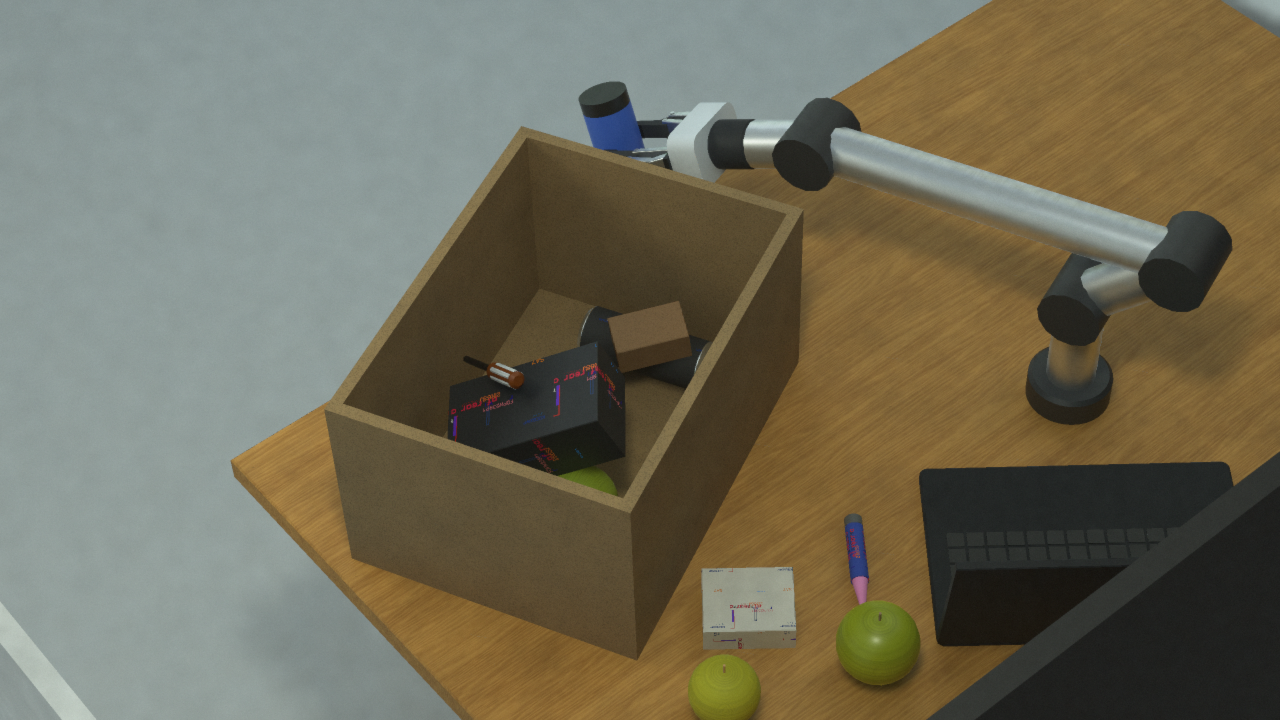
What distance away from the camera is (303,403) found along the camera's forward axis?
3379 mm

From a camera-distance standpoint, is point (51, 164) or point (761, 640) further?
point (51, 164)

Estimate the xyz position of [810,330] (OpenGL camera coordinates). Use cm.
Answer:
(17.6, 3.0, -255.3)

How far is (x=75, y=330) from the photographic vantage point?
3481 millimetres

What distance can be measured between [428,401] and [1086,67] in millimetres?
901

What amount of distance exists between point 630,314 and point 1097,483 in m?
0.48

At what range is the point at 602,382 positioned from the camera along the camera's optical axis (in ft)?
7.56

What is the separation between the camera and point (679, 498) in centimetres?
225.4

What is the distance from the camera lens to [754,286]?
2294 millimetres

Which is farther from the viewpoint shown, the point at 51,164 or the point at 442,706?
the point at 51,164

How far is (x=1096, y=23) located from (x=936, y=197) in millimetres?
593

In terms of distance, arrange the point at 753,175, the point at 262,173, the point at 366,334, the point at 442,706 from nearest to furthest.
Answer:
1. the point at 753,175
2. the point at 442,706
3. the point at 366,334
4. the point at 262,173

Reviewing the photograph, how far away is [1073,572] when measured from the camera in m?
2.12

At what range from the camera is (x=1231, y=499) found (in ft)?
5.51

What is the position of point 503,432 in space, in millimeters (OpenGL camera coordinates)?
(-127, -68, -2306)

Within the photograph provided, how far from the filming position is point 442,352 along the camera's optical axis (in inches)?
94.41

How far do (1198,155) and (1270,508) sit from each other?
1.08 m

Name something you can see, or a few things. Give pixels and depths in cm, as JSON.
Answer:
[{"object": "box", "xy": [546, 412], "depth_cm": 229.7}]
